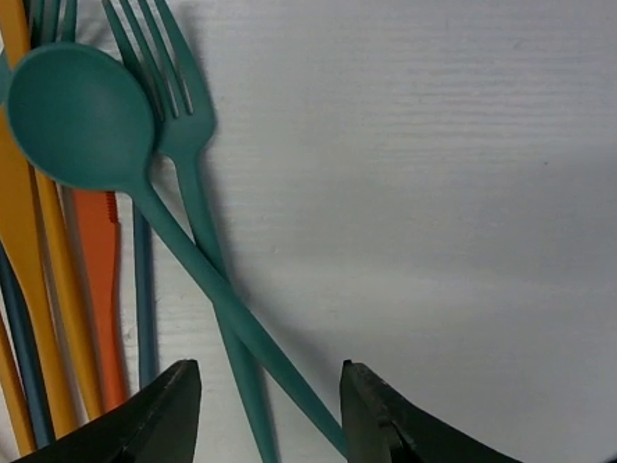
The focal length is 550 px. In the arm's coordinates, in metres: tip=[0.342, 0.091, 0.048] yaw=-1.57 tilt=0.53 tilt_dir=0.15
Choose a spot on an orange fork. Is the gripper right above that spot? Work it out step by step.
Orange fork: pixel (95, 207)
Spot straight below the gripper: (280, 313)
Offset right in the image: about -0.062 m
Offset up in the image: about 0.037 m
Image right, in the arm's axes = (cos(yaw), sin(yaw)) = (cos(-1.57), sin(-1.57)) = (0.001, -1.000)
Image up, in the arm's axes = (-sin(yaw), cos(yaw)) = (1.000, 0.001)
Move = offset right * image right + offset up * image up = -0.062 * (0.001, -1.000) + 0.037 * (1.000, 0.001) = (0.037, 0.062) m
New position = tip + move = (0.342, 0.091) + (0.037, 0.062) = (0.379, 0.153) m
Distance to move = sqrt(0.037^2 + 0.062^2) = 0.072 m
Lined up (within 0.02 m)? 0.072 >= 0.02, so no
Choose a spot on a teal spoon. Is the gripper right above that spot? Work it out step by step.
Teal spoon: pixel (79, 111)
Spot straight below the gripper: (280, 313)
Offset right in the image: about -0.061 m
Offset up in the image: about 0.068 m
Image right, in the arm's axes = (cos(yaw), sin(yaw)) = (cos(-1.57), sin(-1.57)) = (0.001, -1.000)
Image up, in the arm's axes = (-sin(yaw), cos(yaw)) = (1.000, 0.001)
Move = offset right * image right + offset up * image up = -0.061 * (0.001, -1.000) + 0.068 * (1.000, 0.001) = (0.068, 0.061) m
New position = tip + move = (0.342, 0.091) + (0.068, 0.061) = (0.410, 0.152) m
Distance to move = sqrt(0.068^2 + 0.061^2) = 0.091 m
Lined up (within 0.02 m)? 0.091 >= 0.02, so no
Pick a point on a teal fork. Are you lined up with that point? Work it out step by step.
Teal fork: pixel (175, 84)
Spot straight below the gripper: (280, 313)
Offset right in the image: about -0.032 m
Offset up in the image: about 0.075 m
Image right, in the arm's axes = (cos(yaw), sin(yaw)) = (cos(-1.57), sin(-1.57)) = (0.001, -1.000)
Image up, in the arm's axes = (-sin(yaw), cos(yaw)) = (1.000, 0.001)
Move = offset right * image right + offset up * image up = -0.032 * (0.001, -1.000) + 0.075 * (1.000, 0.001) = (0.075, 0.032) m
New position = tip + move = (0.342, 0.091) + (0.075, 0.032) = (0.417, 0.123) m
Distance to move = sqrt(0.075^2 + 0.032^2) = 0.082 m
Lined up (within 0.02 m)? 0.082 >= 0.02, so no
